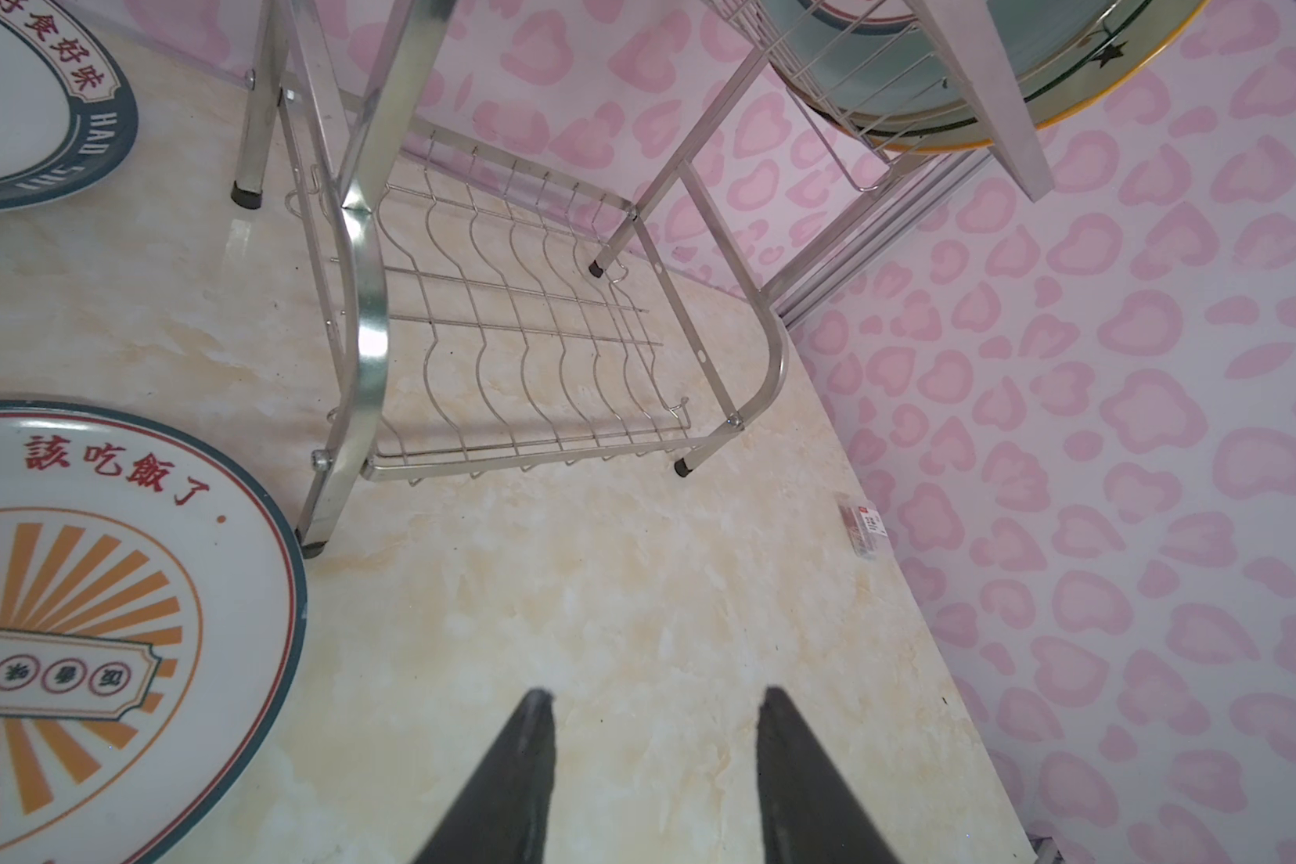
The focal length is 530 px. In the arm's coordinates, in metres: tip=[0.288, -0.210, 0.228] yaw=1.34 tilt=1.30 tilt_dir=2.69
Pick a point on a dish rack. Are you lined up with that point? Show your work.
Dish rack: pixel (487, 283)
Going straight down, the gripper lands at: (315, 854)
Offset right in the picture ≈ -0.013 m (measured parallel to the ground, though from here the point appears right of the landing spot)
Offset up in the picture ≈ 0.362 m
Picture right, in the arm's axes = (cos(yaw), sin(yaw)) = (cos(1.34), sin(1.34)) = (0.229, 0.973)
Picture up, in the arm's axes = (-sin(yaw), cos(yaw)) = (-0.973, 0.229)
Move = offset right × picture right + offset up × picture up = -0.013 × (0.229, 0.973) + 0.362 × (-0.973, 0.229) = (-0.355, 0.070) m
New position = tip + move = (0.288, -0.210) + (-0.355, 0.070) = (-0.067, -0.140) m
Length of the move = √((-0.355)² + 0.070²) = 0.362 m
Lined up (within 0.02 m)? 0.362 ≥ 0.02, so no
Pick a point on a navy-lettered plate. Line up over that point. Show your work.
Navy-lettered plate: pixel (54, 142)
Going straight down, the gripper lands at: (315, 854)
Offset right in the picture ≈ -0.244 m
Offset up in the picture ≈ 0.268 m
Picture right, in the arm's axes = (cos(yaw), sin(yaw)) = (cos(1.34), sin(1.34)) = (0.229, 0.973)
Picture up, in the arm's axes = (-sin(yaw), cos(yaw)) = (-0.973, 0.229)
Move = offset right × picture right + offset up × picture up = -0.244 × (0.229, 0.973) + 0.268 × (-0.973, 0.229) = (-0.317, -0.176) m
New position = tip + move = (0.288, -0.210) + (-0.317, -0.176) = (-0.029, -0.386) m
Length of the move = √((-0.317)² + (-0.176)²) = 0.363 m
Lined up to begin with (within 0.02 m)? 0.363 ≥ 0.02, so no
